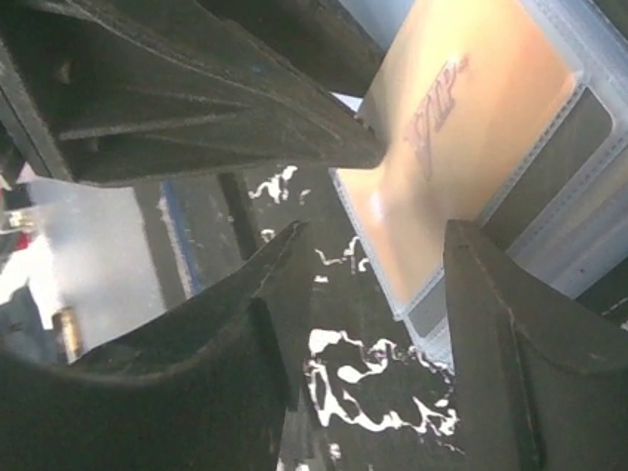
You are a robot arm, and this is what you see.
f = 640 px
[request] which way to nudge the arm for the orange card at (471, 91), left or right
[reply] right
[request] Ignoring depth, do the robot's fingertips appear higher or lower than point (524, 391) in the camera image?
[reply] higher
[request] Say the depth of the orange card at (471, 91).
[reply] 144 millimeters
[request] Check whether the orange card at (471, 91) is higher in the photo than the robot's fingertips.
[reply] yes
